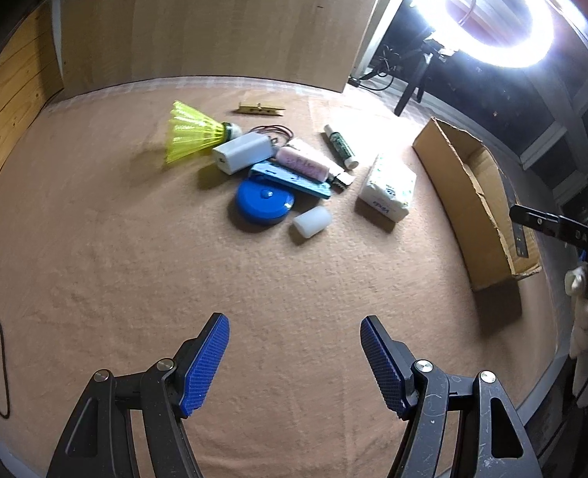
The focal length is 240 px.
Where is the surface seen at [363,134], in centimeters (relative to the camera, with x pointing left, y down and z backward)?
(-10.0, -15.3, -31.0)

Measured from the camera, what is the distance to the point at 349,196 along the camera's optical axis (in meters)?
0.244

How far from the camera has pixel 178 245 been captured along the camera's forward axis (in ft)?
0.584

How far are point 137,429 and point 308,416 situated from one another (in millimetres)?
133

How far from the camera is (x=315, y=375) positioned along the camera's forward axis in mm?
157

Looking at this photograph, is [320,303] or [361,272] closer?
[320,303]

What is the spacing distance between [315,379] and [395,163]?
24.1cm

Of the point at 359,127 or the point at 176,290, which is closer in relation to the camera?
the point at 176,290

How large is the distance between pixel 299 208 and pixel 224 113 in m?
0.169

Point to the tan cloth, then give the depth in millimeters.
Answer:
(139, 284), 156 millimeters

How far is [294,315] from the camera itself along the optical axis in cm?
17.5

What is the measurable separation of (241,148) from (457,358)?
1.001 feet

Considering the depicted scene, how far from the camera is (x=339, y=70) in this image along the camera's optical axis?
0.330 meters

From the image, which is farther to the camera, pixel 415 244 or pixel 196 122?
pixel 415 244

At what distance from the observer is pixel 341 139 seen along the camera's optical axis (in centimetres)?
26.7

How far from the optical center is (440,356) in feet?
0.602

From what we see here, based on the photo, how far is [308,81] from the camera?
0.347m

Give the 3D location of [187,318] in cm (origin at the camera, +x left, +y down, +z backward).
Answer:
(7.9, 5.7, -15.5)
